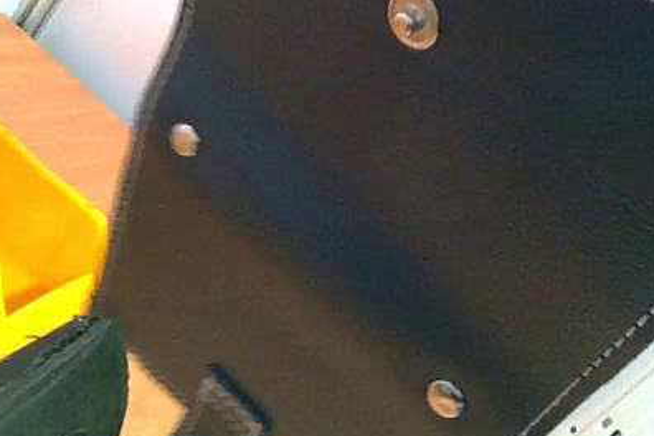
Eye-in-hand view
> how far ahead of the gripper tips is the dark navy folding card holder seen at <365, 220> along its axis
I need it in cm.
2.0 centimeters in the pointing direction.
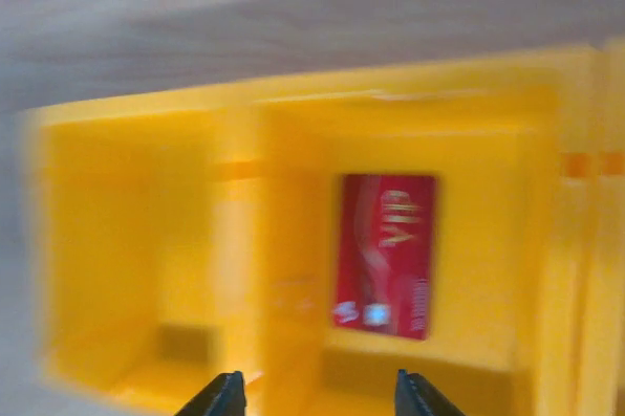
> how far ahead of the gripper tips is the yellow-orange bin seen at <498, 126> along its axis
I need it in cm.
13.6 centimeters in the pointing direction.
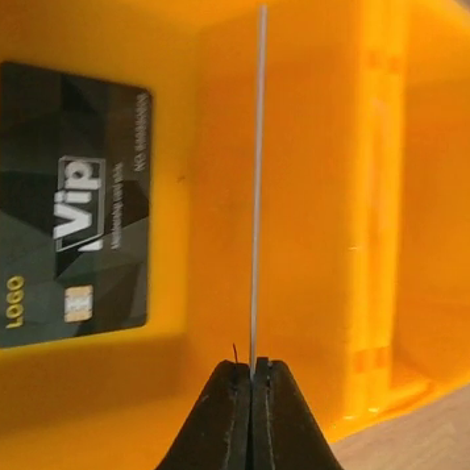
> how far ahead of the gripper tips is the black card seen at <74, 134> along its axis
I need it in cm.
8.7 centimeters in the pointing direction.
